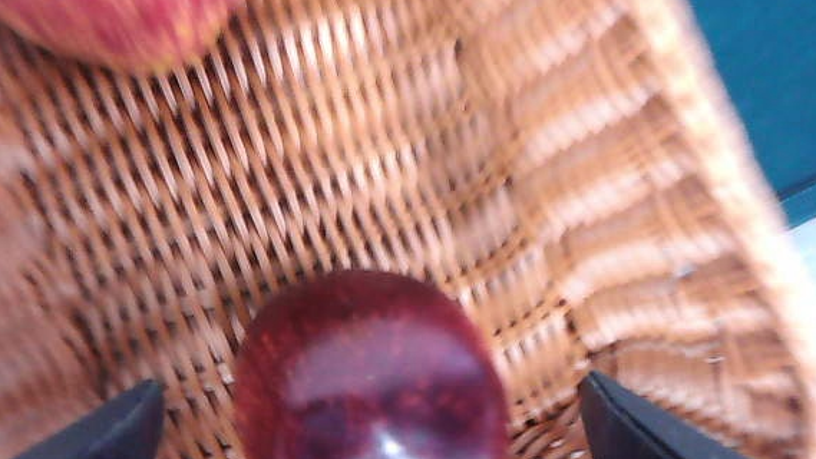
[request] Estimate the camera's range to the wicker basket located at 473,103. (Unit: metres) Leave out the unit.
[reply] 0.200
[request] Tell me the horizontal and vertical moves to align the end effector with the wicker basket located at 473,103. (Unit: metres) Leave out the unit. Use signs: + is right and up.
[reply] [+0.029, +0.039]
